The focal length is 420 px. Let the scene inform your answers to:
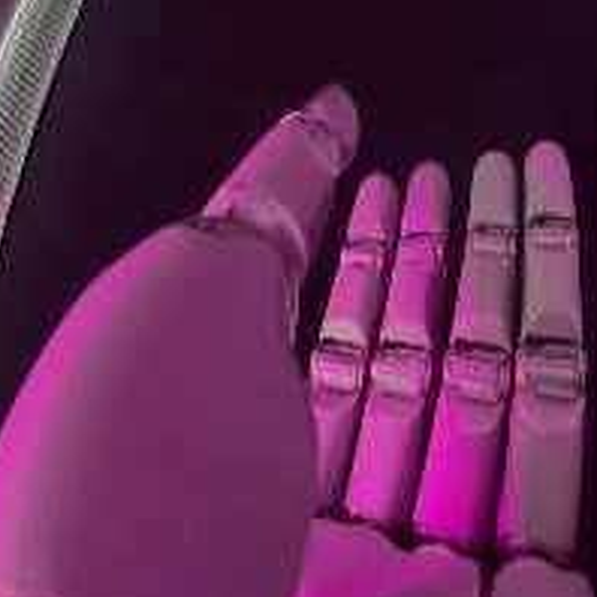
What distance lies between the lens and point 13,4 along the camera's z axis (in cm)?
128.0

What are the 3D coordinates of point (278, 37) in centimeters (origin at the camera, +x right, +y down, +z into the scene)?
(-4.0, -48.7, 88.8)

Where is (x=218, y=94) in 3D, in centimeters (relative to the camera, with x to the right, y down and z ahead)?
(-18.8, -39.1, 92.8)

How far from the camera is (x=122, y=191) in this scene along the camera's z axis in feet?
3.256

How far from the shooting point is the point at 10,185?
4.254ft

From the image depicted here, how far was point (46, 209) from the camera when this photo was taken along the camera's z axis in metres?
1.140

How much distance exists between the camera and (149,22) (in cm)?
116.6

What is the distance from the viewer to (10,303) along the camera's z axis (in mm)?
1069

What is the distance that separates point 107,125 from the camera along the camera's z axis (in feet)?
3.636

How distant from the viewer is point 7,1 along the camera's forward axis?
1.255 meters

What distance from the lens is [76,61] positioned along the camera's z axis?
4.390 feet
